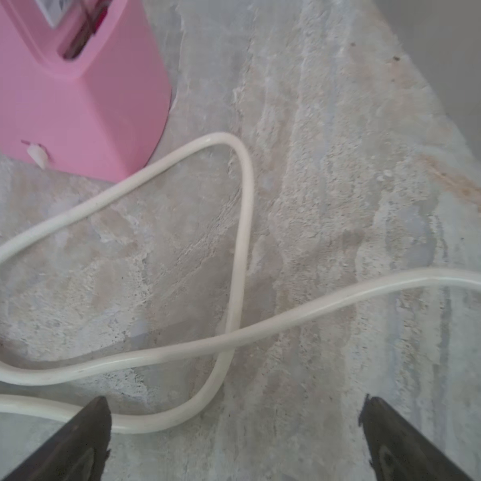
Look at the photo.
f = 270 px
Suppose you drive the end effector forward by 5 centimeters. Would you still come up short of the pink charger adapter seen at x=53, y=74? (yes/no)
yes
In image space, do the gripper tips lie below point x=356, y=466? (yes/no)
No.
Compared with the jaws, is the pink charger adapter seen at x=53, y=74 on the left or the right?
The answer is left.
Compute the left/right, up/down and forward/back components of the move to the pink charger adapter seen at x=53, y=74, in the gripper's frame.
Move the gripper 8.6 centimeters left, 10.2 centimeters up and 8.5 centimeters forward.
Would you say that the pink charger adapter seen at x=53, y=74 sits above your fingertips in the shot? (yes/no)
Yes.
